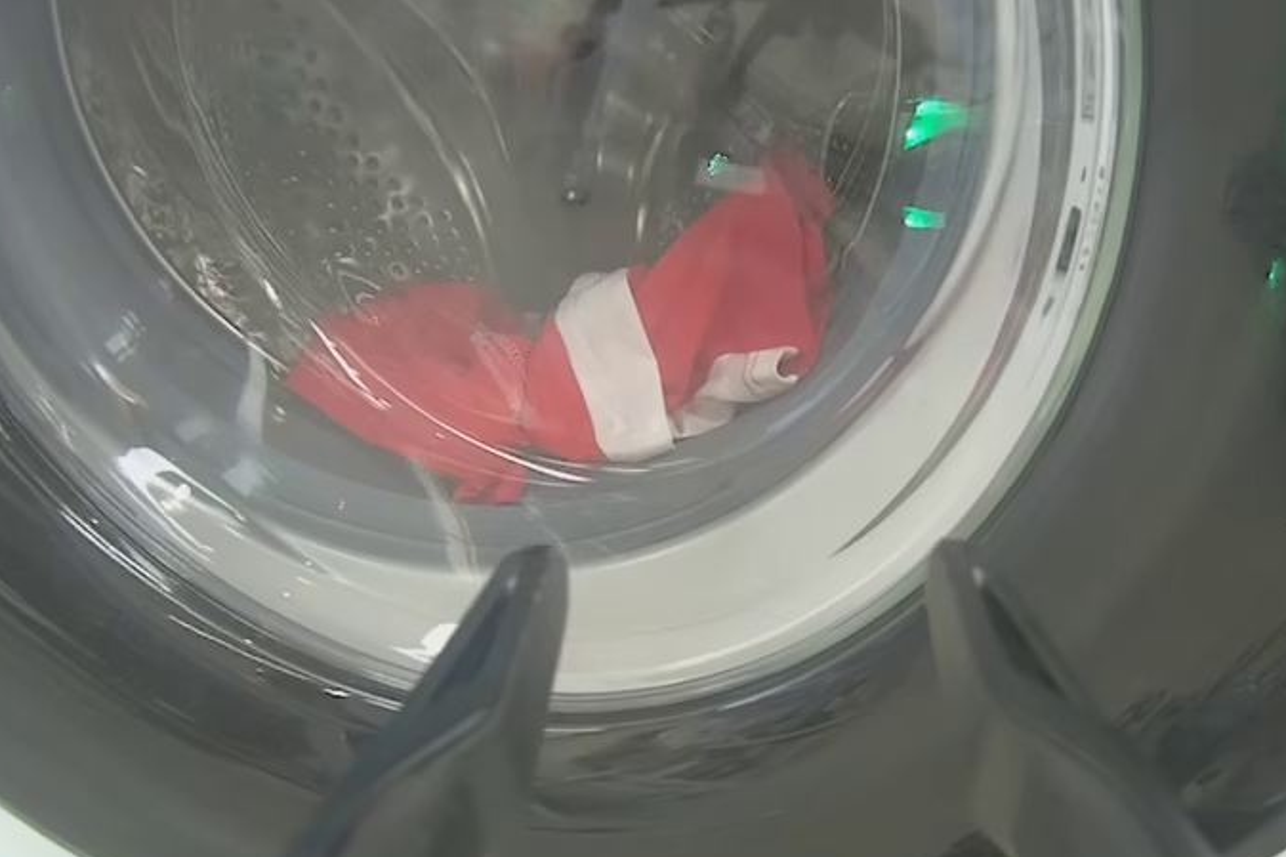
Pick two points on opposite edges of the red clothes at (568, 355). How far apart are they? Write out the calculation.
Physical size ≈ 20.1 cm
Opposite edges: (355, 432), (824, 264)
Size in pixels = √((824 − 355)² + (432 − 264)²) = 498 px
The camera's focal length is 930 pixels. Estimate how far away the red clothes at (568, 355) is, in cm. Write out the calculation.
Depth = focal length × physical size / size in pixels = 930 × 20.1 / 498 = 37.5 cm
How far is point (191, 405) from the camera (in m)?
0.338
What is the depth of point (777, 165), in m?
0.364
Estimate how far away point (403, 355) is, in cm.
39.0
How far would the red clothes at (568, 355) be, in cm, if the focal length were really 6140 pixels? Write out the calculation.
Depth = focal length × physical size / size in pixels = 6140 × 20.1 / 498 = 247.8 cm
